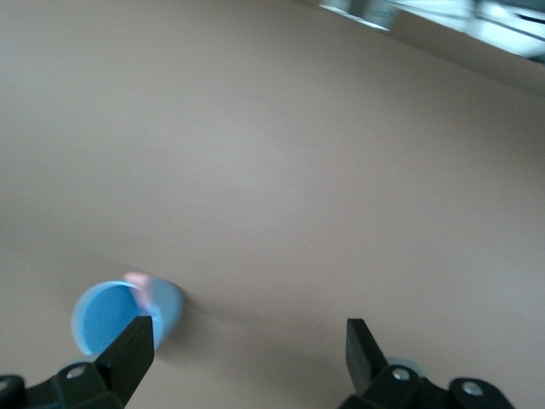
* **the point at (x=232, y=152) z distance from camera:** 16.5 in
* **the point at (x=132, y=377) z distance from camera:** 5.0 in
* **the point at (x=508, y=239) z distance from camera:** 15.5 in
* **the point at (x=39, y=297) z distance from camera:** 16.4 in
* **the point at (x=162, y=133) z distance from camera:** 16.7 in
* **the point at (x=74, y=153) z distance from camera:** 16.9 in
